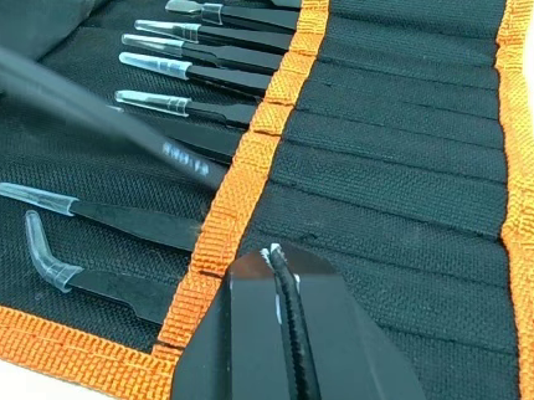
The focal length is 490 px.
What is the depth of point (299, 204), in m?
0.121
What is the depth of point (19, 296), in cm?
10.9
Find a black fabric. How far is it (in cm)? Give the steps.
Pixel: (386, 184)
Opposite edges: (261, 200), (505, 199)
Size in pixels = sqrt((505 - 261)^2 + (200 - 199)^2) = 244 px
Physical size: about 6.0 cm
Depth = focal length * physical size / size in pixels = 490 * 6.0 / 244 = 12.0 cm
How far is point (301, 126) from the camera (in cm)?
14.0
